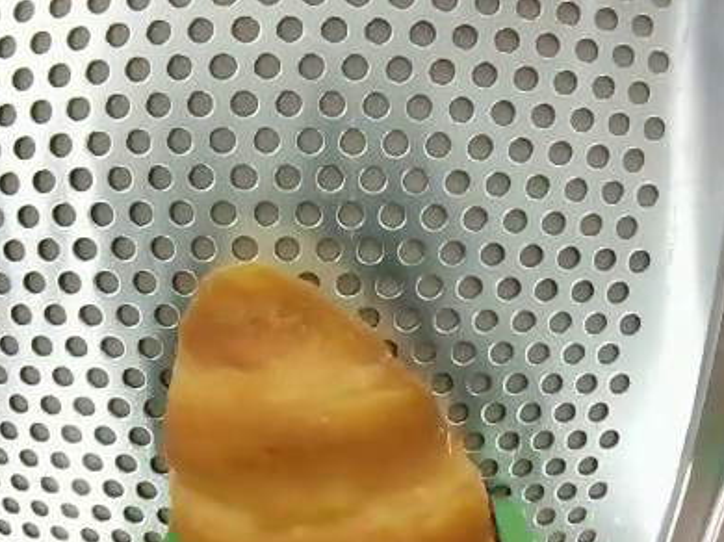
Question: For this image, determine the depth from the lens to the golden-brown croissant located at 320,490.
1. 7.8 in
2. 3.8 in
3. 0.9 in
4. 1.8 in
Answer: 2. 3.8 in

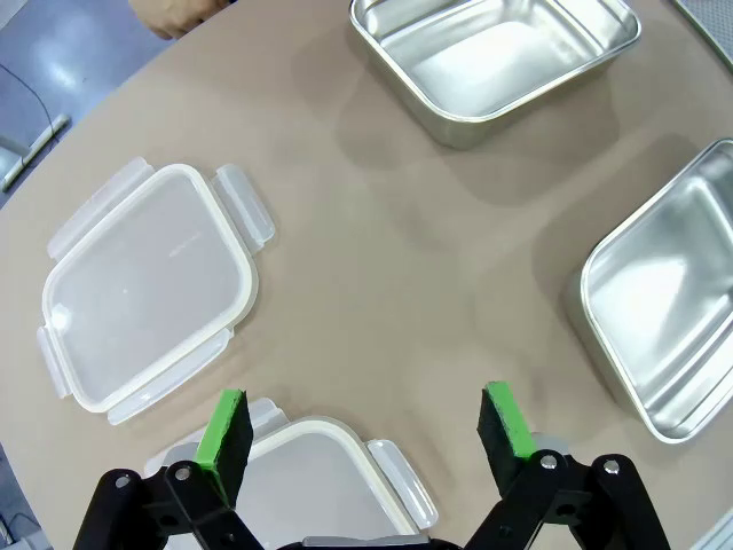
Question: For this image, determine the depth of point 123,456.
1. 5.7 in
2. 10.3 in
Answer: 2. 10.3 in

